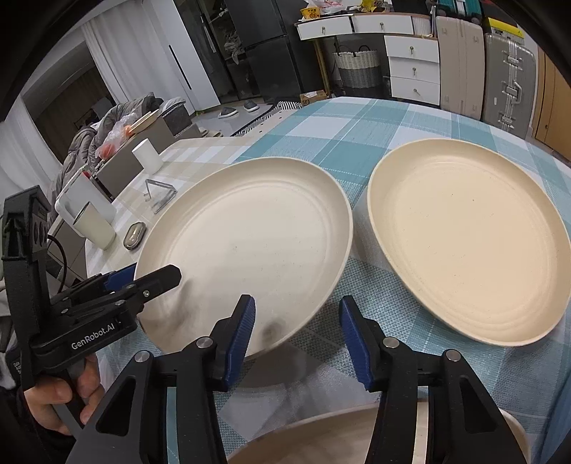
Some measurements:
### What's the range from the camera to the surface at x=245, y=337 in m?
0.094 meters

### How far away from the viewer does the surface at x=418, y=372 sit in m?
0.061 meters

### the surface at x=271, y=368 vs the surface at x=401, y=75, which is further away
the surface at x=401, y=75

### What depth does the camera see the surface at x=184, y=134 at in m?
1.358 meters

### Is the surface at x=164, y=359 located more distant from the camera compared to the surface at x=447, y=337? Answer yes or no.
no

